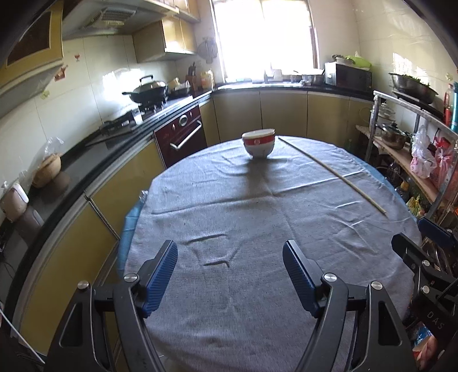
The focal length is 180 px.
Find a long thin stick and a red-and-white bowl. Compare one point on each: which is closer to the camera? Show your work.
Long thin stick: at (353, 186), depth: about 44.5 cm
Red-and-white bowl: at (258, 142), depth: about 56.2 cm
Depths: 44.5 < 56.2
Closer to the camera: long thin stick
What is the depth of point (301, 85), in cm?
128.6
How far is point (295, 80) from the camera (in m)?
1.525
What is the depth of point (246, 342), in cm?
21.2
